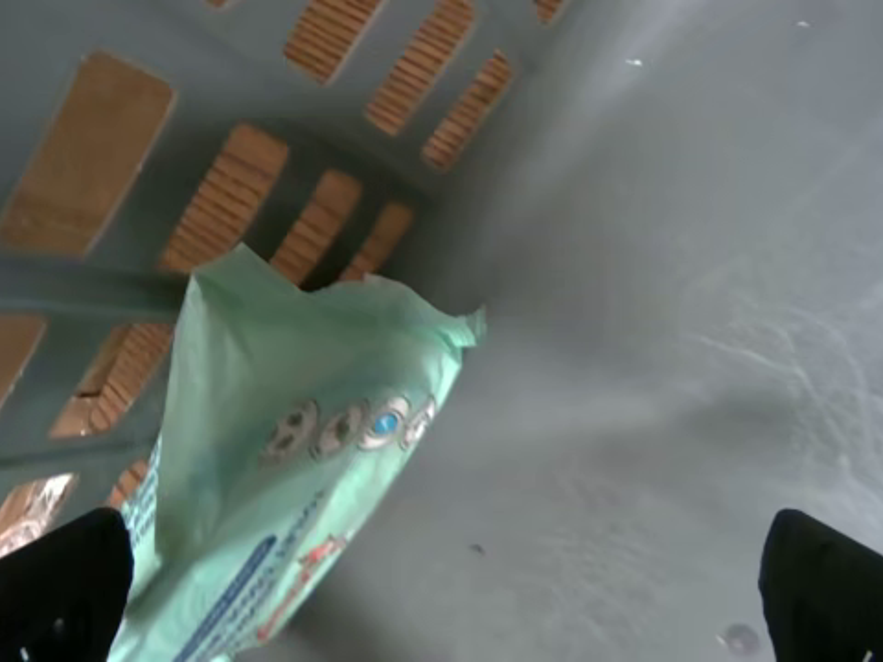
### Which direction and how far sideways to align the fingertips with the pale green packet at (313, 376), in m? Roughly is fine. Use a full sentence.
Seen from the wrist camera, the pale green packet at (313, 376) is offset from the fingertips by 0.02 m left.

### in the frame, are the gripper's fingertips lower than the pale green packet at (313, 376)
Yes.

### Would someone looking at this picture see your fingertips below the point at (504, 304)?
Yes.

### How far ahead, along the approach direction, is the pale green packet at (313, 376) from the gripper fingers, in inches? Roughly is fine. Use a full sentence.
The fingertips would come level with the pale green packet at (313, 376) after a forward move of 1 in.

